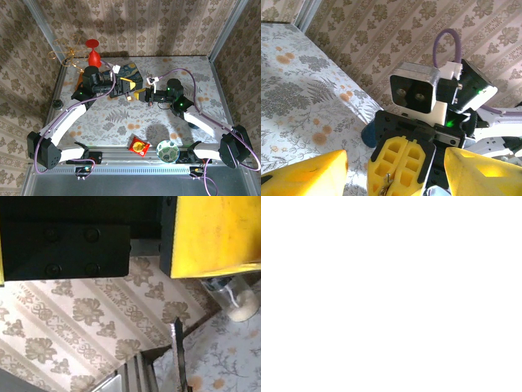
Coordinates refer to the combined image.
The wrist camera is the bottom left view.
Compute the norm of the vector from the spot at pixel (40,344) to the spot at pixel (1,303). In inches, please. ~4.7 in
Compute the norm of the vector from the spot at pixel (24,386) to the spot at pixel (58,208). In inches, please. ~13.6 in
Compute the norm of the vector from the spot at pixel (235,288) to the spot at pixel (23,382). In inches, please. ~14.3 in
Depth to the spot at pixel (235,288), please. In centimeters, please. ~56.4 cm
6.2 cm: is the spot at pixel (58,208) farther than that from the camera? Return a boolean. true
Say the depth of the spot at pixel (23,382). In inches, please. ~17.1 in
